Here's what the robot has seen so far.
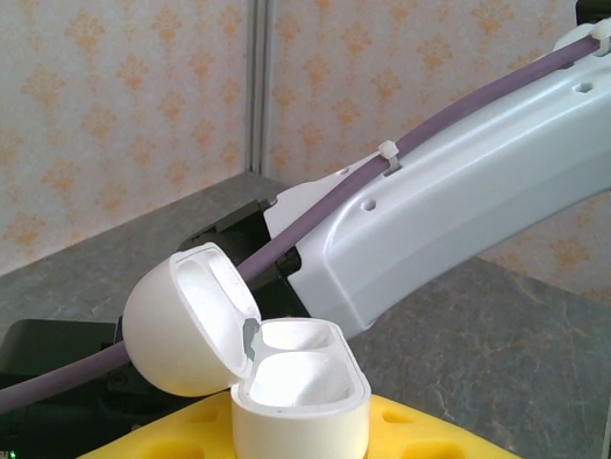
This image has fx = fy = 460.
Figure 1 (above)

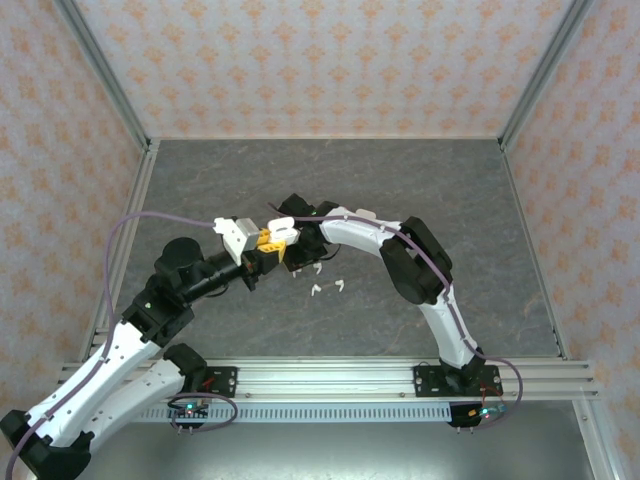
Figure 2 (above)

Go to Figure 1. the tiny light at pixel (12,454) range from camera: 0.193 m
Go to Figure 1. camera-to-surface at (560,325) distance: 0.613 m
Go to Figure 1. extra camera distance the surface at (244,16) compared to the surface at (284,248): 0.675 m
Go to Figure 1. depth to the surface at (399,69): 0.767 m
